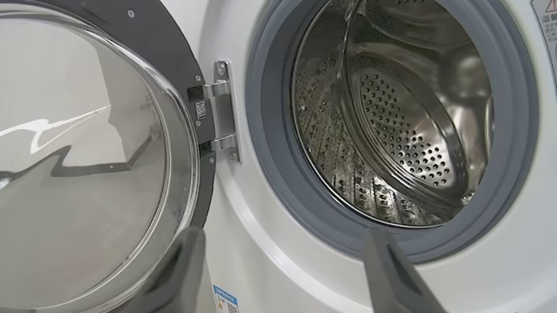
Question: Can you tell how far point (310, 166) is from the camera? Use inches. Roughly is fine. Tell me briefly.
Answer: Relative to the camera, point (310, 166) sits at a depth of 23 inches.

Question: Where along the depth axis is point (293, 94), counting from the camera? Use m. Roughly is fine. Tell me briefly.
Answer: Point (293, 94) is at a depth of 0.57 meters.

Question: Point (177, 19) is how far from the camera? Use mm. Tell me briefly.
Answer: From the viewpoint of this photo, point (177, 19) is 543 millimeters away.

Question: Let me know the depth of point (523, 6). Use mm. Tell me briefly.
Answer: Point (523, 6) has a depth from the camera of 306 millimeters.

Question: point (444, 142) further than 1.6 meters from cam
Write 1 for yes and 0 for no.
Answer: 0

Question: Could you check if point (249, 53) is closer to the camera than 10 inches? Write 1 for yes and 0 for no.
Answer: 0

